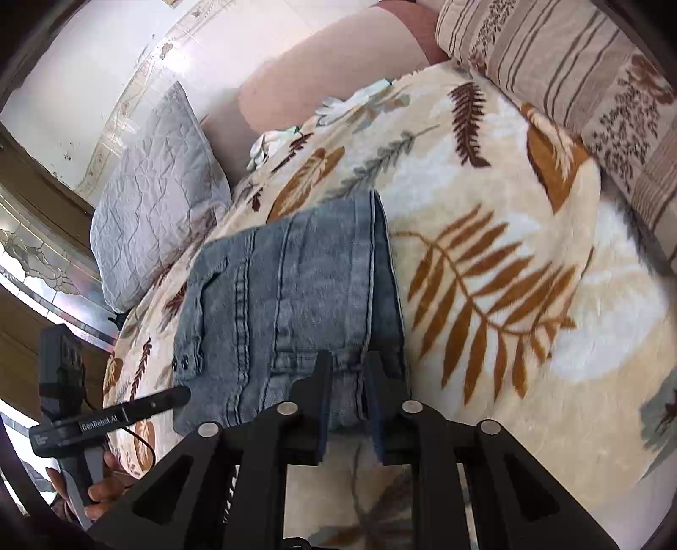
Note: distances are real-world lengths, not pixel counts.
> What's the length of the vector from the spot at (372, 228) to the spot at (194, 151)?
About 48.1 centimetres, straight-line.
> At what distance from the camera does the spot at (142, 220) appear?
46.8 centimetres, roughly.
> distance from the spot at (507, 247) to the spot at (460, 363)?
That's roughly 9.2 centimetres.
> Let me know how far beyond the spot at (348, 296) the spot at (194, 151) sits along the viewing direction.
My estimate is 26.1 centimetres.
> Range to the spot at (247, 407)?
About 16.1 centimetres from the camera.
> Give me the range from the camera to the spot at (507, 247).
It's roughly 16.3 centimetres from the lens.
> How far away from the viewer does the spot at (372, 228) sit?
18.8 centimetres, roughly.
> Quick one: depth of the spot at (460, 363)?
About 14.9 centimetres from the camera.
